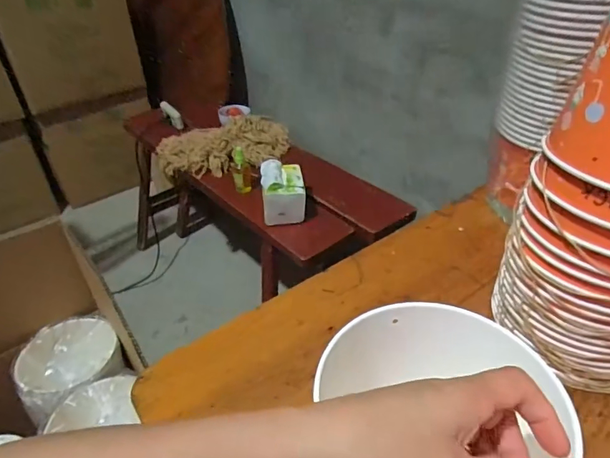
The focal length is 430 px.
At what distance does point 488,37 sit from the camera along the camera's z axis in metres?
0.914

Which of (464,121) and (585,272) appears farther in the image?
(464,121)

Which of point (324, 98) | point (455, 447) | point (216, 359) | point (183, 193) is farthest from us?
point (183, 193)

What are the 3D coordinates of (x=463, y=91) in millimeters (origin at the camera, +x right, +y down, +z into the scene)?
(368, -319, 1008)

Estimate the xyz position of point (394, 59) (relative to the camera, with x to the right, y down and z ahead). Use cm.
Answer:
(23.7, -44.8, 114.9)

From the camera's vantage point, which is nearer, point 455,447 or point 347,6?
point 455,447

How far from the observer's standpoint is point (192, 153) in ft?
3.965

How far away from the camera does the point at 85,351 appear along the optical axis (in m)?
0.757

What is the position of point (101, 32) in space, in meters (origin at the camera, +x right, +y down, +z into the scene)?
(-0.853, -0.821, 1.819)

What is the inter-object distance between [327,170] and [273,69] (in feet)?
1.954

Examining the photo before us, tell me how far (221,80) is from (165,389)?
129.0 cm

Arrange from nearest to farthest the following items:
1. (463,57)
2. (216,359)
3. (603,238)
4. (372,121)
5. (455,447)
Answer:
(455,447)
(603,238)
(216,359)
(463,57)
(372,121)

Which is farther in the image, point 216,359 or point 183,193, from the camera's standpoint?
point 183,193

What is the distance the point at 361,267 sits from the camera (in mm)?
591

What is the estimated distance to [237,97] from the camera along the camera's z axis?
1620mm

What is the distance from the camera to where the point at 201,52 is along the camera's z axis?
147.1 centimetres

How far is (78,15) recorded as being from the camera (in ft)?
5.667

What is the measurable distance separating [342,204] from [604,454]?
0.745 m

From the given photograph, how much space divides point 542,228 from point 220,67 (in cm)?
134.4

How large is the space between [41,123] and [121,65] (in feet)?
1.418

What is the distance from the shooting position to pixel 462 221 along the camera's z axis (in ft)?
2.175

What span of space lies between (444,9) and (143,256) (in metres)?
1.215

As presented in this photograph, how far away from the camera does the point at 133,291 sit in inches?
58.05
